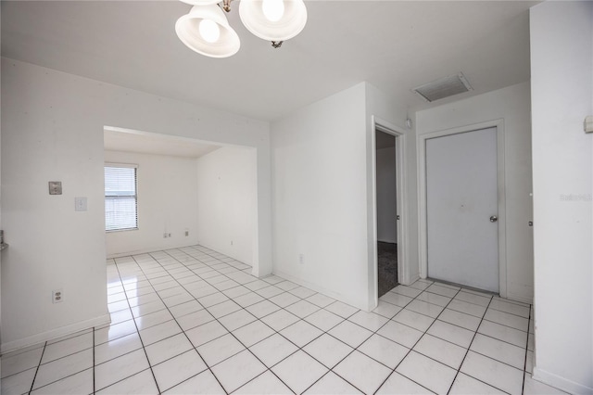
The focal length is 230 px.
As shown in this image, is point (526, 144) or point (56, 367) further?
point (526, 144)

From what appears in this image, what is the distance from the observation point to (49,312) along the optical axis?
7.17 feet

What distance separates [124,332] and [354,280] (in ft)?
7.99

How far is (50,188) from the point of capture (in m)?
2.20

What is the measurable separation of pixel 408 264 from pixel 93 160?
402 cm

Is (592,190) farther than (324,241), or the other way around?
(324,241)

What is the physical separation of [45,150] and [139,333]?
6.39ft

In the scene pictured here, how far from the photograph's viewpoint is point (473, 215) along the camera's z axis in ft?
10.2

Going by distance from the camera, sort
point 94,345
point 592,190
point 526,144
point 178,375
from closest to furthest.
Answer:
1. point 592,190
2. point 178,375
3. point 94,345
4. point 526,144

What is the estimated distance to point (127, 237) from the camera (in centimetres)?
538

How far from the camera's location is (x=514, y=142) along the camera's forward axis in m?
2.74

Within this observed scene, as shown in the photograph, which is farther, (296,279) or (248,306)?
(296,279)

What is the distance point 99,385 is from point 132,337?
599 mm

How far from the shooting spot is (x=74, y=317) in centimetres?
230

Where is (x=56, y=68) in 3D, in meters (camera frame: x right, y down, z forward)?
(-2.26, -1.21, 2.18)

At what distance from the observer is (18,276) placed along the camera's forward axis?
2.06m

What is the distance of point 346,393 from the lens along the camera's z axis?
1.52 metres

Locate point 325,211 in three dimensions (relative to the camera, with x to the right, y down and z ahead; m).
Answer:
(0.38, 0.19, 3.04)

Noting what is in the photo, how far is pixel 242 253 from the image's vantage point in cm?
469

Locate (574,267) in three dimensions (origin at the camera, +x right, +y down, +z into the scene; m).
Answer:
(1.76, 0.44, 1.47)

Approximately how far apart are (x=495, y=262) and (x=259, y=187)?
11.1ft

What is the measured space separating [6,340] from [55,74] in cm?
242

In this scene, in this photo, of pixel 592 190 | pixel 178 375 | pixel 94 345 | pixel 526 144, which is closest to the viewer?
pixel 592 190
